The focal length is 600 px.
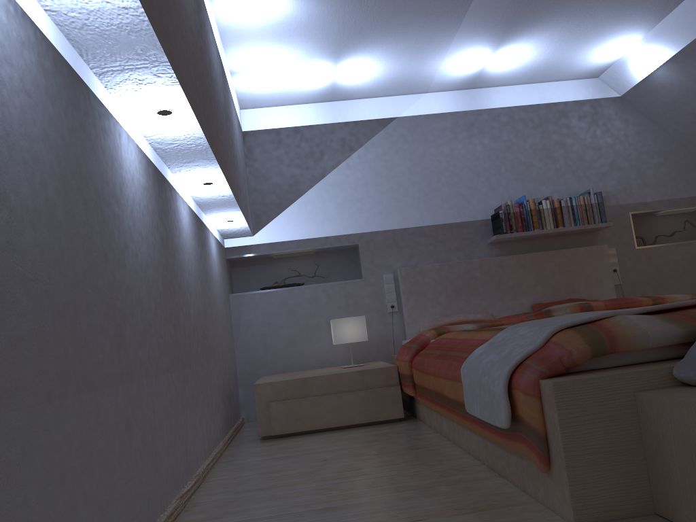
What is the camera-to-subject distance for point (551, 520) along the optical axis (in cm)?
157

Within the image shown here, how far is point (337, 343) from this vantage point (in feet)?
13.1

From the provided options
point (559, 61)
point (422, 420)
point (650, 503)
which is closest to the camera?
point (650, 503)

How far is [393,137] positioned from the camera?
4.77 metres

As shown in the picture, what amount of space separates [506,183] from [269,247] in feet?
6.36

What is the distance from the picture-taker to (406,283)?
452 cm

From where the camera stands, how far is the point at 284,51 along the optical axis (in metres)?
3.86

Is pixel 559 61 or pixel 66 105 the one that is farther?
pixel 559 61

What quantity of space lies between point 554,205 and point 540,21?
4.51 ft

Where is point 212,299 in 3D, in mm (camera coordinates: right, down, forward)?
(-810, 229, 3600)

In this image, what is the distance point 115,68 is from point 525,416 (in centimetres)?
151

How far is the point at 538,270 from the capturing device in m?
4.61

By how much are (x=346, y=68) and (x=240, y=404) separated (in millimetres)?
2529

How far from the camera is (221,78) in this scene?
3.34 metres

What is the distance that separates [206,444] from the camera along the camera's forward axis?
288 centimetres

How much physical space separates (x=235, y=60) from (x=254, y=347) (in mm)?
2028

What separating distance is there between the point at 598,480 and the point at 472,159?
11.7 ft

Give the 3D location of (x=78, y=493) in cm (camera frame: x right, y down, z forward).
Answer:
(-58, 50, 129)

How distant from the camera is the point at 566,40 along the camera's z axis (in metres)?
4.20

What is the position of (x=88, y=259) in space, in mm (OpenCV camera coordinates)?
(-653, -4, 1518)

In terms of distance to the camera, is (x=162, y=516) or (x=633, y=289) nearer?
(x=162, y=516)

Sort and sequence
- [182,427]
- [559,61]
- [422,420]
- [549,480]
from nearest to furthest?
[549,480] < [182,427] < [422,420] < [559,61]
